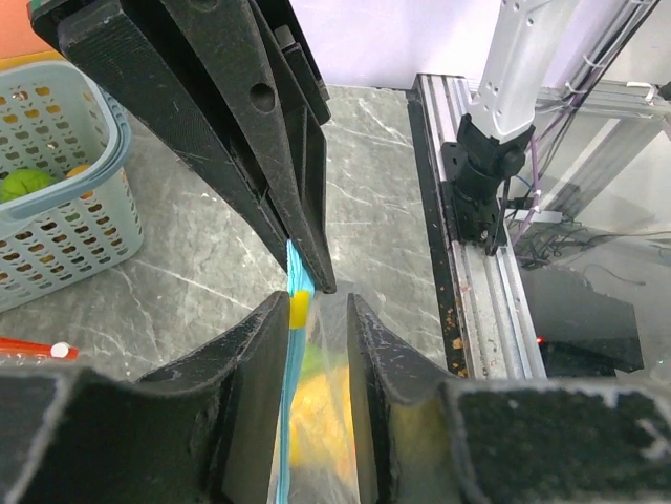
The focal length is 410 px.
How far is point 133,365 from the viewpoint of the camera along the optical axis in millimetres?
450

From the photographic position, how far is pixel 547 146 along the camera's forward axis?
87.5 centimetres

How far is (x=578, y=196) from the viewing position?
1.094 meters

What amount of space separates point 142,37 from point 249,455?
0.370ft

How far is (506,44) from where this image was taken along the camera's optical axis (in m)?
0.400

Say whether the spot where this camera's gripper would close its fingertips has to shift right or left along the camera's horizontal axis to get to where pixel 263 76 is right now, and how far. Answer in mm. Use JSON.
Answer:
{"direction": "left", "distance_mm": 24}

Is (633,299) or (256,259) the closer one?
(256,259)

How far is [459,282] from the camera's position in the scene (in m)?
0.548

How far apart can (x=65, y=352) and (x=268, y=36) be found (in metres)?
0.426

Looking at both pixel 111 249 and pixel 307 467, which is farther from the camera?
pixel 111 249

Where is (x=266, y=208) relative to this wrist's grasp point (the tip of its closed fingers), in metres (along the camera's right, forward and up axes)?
(-0.026, 0.003, 0.036)

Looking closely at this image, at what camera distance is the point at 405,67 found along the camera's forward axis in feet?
2.546

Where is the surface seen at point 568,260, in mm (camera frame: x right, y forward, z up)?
(646, 1123, -17)

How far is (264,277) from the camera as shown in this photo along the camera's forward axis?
52.4cm

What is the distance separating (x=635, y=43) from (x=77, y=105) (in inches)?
38.38

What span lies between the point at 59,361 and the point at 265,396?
440 mm

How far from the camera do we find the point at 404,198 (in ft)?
2.022

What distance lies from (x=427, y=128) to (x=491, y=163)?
0.222 meters

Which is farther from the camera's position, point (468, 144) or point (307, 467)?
point (468, 144)

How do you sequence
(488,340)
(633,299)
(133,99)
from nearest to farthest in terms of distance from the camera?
(133,99), (488,340), (633,299)

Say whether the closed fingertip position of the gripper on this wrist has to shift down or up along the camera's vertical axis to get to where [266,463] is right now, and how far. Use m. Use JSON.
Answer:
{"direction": "down", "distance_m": 0.036}

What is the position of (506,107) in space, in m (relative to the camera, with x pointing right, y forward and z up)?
(0.190, 0.449, 0.162)

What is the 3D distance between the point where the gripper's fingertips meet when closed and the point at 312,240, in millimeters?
27

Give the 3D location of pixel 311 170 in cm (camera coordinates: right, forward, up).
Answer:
(-1.0, 18.3, 3.7)

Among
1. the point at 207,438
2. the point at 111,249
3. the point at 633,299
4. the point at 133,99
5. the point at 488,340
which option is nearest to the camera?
the point at 207,438

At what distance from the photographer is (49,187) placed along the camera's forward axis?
359 mm
